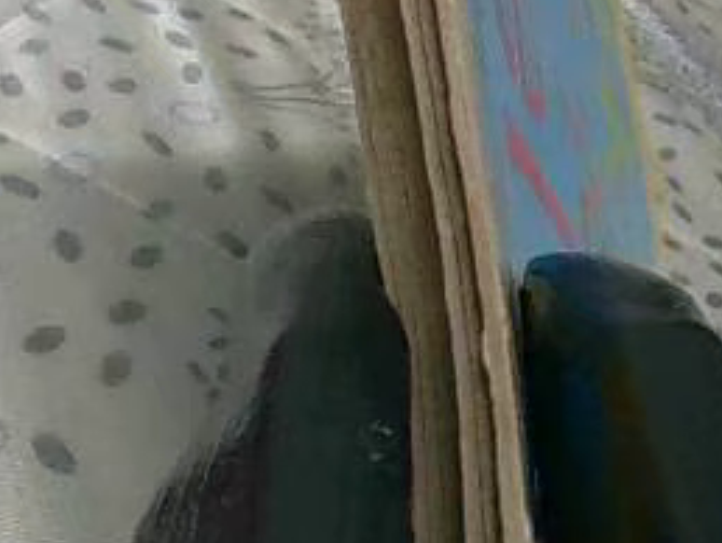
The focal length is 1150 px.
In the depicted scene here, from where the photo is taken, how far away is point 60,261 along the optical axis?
8.60 inches

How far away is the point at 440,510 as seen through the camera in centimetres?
6.7

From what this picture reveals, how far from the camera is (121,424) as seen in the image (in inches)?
7.72

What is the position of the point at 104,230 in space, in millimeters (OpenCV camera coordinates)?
(-52, -8, 230)

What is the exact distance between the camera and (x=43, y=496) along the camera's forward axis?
0.589 feet

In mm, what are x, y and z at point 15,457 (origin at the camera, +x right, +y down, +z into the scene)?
(-55, 29, 182)

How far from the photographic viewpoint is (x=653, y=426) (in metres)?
0.065

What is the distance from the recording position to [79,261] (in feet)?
0.724

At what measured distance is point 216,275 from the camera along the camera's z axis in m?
0.233

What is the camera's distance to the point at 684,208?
33.6 centimetres

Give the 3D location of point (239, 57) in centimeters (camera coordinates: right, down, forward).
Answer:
(-3.3, -5.7, 29.9)

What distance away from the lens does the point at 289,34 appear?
31.8 centimetres

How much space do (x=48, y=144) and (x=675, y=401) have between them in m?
0.199

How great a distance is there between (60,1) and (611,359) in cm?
24.4
